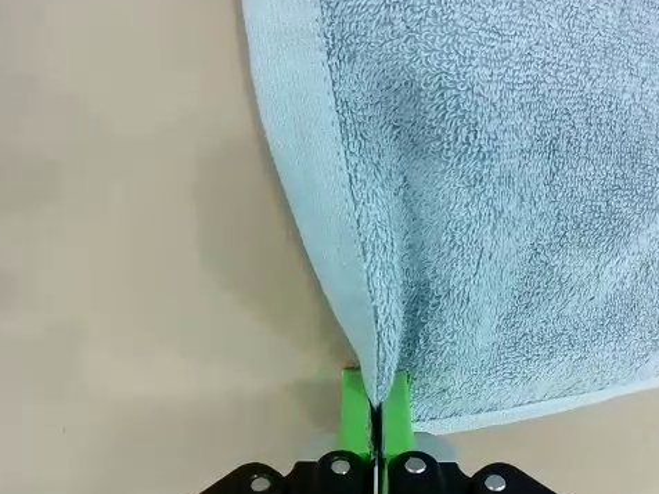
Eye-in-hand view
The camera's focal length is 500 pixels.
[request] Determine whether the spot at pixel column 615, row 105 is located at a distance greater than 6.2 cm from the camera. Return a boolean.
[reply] True
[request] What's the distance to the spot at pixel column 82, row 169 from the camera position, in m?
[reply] About 0.121 m from the camera.
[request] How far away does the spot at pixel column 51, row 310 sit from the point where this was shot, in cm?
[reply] Close to 13.5 cm.
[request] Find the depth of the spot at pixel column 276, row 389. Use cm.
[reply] Approximately 15.0 cm.
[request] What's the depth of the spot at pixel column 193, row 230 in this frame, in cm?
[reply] It's roughly 13.0 cm from the lens.
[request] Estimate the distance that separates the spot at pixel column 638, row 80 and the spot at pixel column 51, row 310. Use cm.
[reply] 18.3 cm
